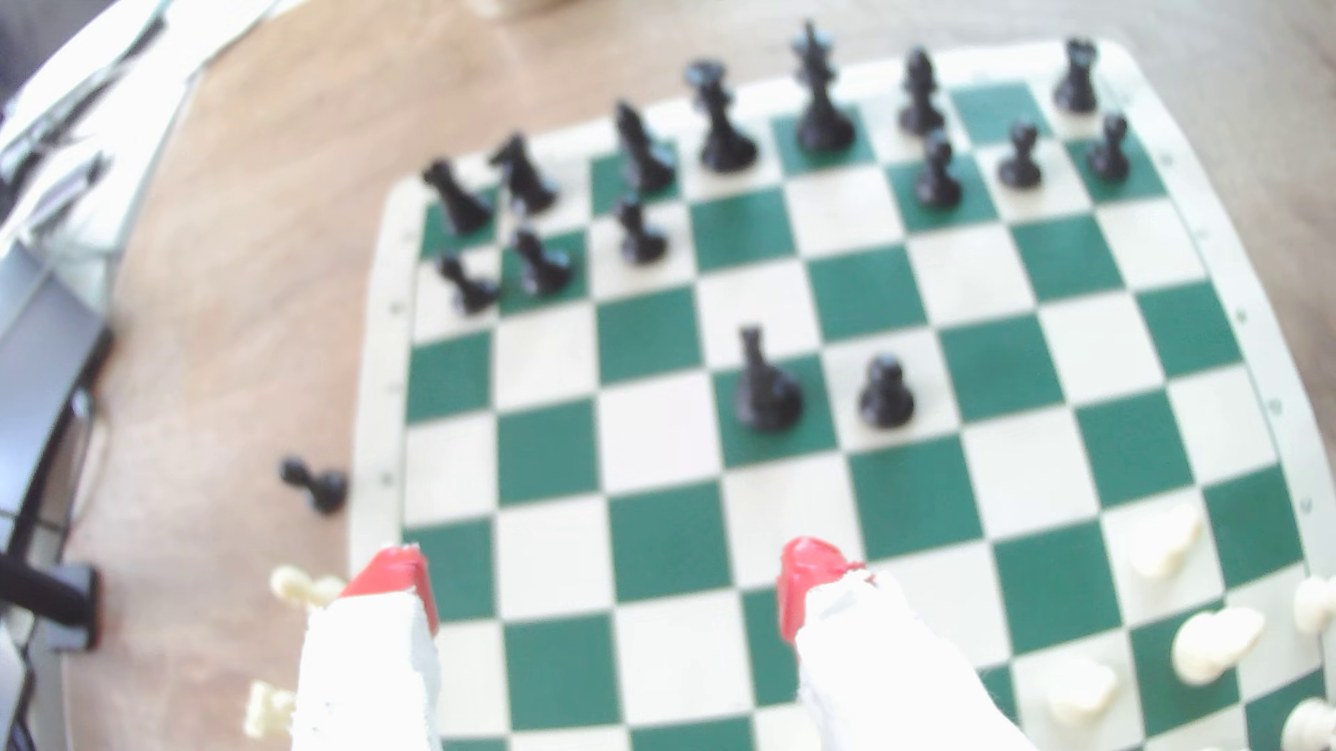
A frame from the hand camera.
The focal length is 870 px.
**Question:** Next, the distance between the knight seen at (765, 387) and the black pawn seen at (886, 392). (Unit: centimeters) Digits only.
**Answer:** 3.4

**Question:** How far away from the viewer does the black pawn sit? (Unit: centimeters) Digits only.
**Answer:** 23.7

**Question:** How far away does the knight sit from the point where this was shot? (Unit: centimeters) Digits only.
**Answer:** 24.2

